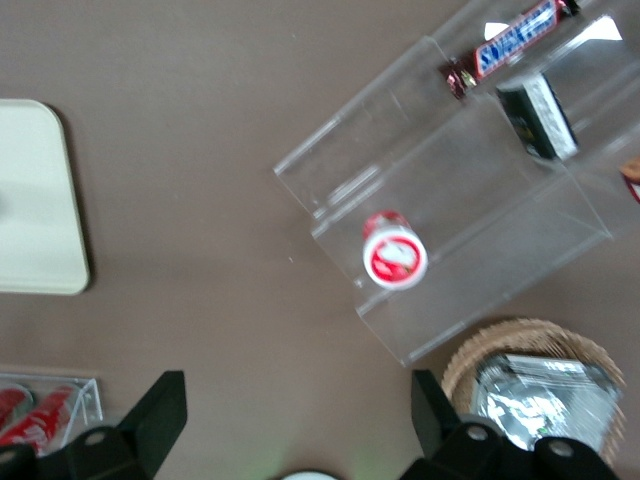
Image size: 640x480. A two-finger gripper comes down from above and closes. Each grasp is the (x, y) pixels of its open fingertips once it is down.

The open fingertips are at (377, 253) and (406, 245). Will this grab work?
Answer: No

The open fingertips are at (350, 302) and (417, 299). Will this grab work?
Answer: No

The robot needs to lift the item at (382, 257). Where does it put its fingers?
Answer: [[354, 261], [430, 237]]

